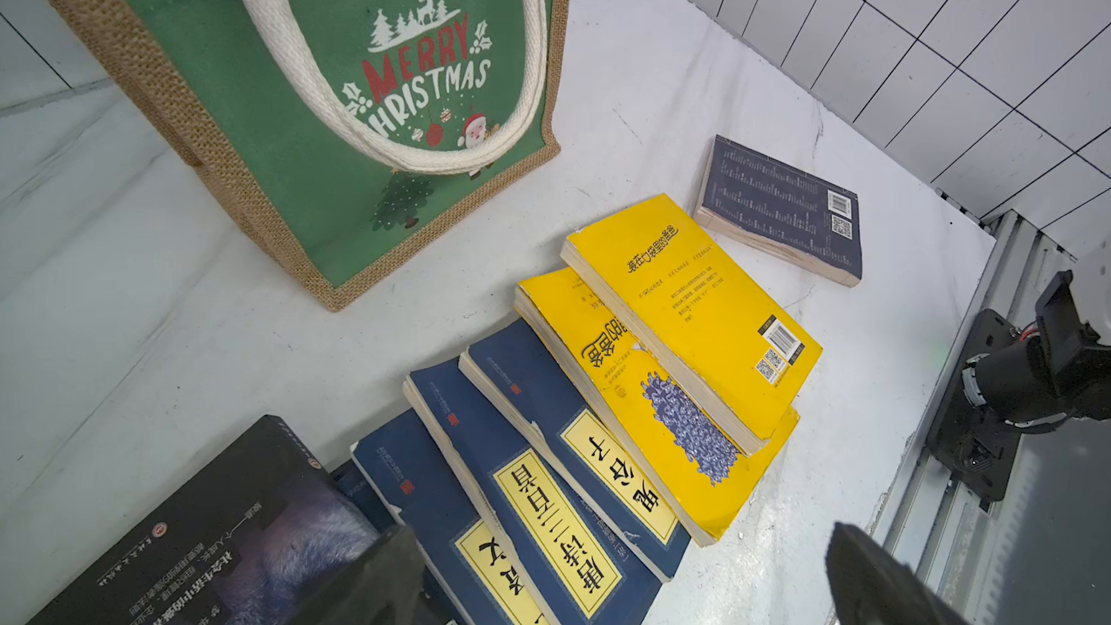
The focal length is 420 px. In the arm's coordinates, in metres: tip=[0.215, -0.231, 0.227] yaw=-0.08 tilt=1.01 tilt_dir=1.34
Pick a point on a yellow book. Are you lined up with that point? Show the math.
Yellow book: pixel (703, 477)
Going straight down, the gripper lands at: (549, 558)
Error right in the picture ≈ 0.099 m
Error up in the picture ≈ 0.044 m
Picture right, in the arm's axes = (cos(yaw), sin(yaw)) = (cos(-0.08), sin(-0.08)) = (0.997, -0.080)
Picture up, in the arm's axes = (-sin(yaw), cos(yaw)) = (0.080, 0.997)
Move = error right × picture right + error up × picture up = 0.099 × (0.997, -0.080) + 0.044 × (0.080, 0.997) = (0.102, 0.036) m
New position = tip + move = (0.215, -0.231) + (0.102, 0.036) = (0.317, -0.195) m
Distance to move = √(0.102² + 0.036²) = 0.108 m
Lined up (within 0.02 m)? 0.108 ≥ 0.02, so no
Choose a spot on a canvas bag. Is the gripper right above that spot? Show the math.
Canvas bag: pixel (309, 94)
Going straight down, the gripper lands at: (549, 558)
Error right in the picture ≈ -0.122 m
Error up in the picture ≈ 0.155 m
Picture right, in the arm's axes = (cos(yaw), sin(yaw)) = (cos(-0.08), sin(-0.08)) = (0.997, -0.080)
Picture up, in the arm's axes = (-sin(yaw), cos(yaw)) = (0.080, 0.997)
Move = error right × picture right + error up × picture up = -0.122 × (0.997, -0.080) + 0.155 × (0.080, 0.997) = (-0.109, 0.164) m
New position = tip + move = (0.215, -0.231) + (-0.109, 0.164) = (0.106, -0.067) m
Distance to move = √((-0.109)² + 0.164²) = 0.197 m
Lined up (within 0.02 m)? 0.197 ≥ 0.02, so no
